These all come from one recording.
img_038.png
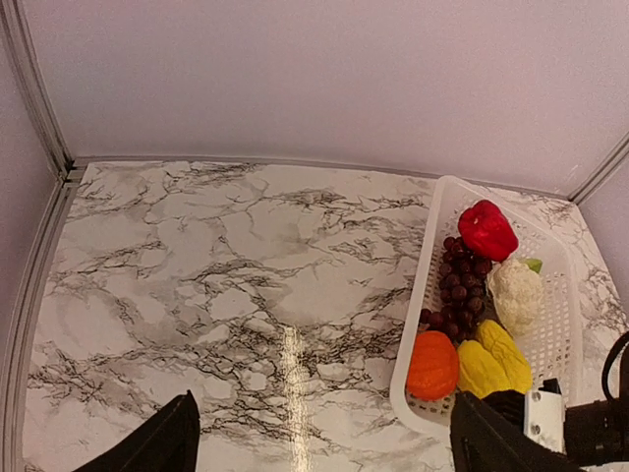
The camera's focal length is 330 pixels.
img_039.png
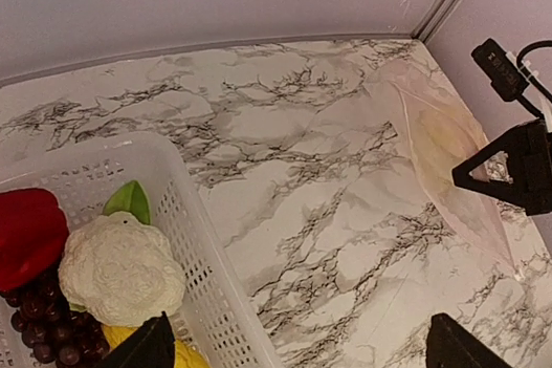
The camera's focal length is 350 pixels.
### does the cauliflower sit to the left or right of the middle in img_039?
left

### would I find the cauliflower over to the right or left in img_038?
right

